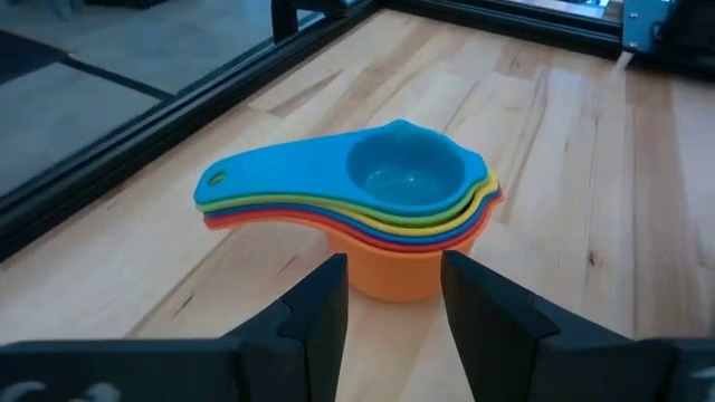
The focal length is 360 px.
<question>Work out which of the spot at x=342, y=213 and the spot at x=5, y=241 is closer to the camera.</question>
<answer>It looks like the spot at x=342, y=213 is nearer.</answer>
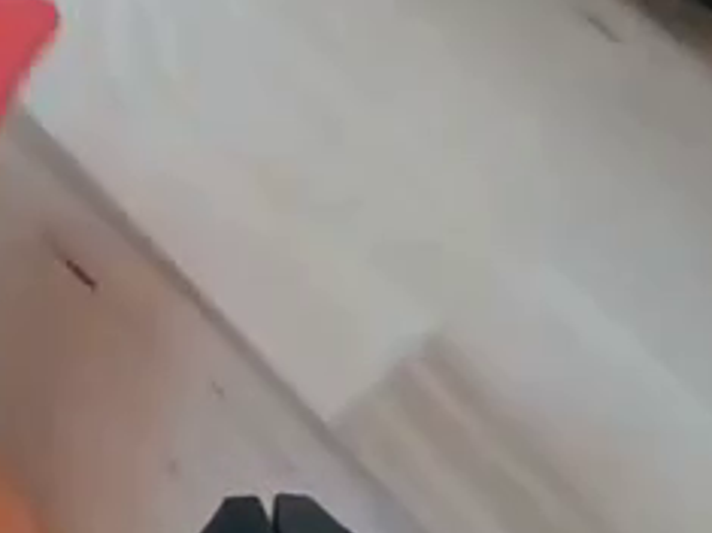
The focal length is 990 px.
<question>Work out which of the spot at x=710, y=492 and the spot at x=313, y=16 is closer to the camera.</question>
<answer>It looks like the spot at x=710, y=492 is nearer.</answer>
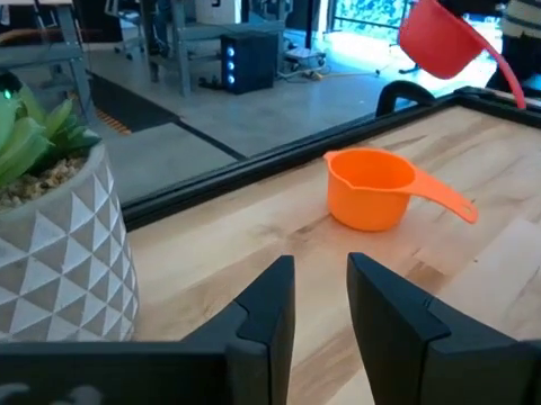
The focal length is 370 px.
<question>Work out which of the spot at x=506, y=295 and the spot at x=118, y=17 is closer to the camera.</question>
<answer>It looks like the spot at x=506, y=295 is nearer.</answer>
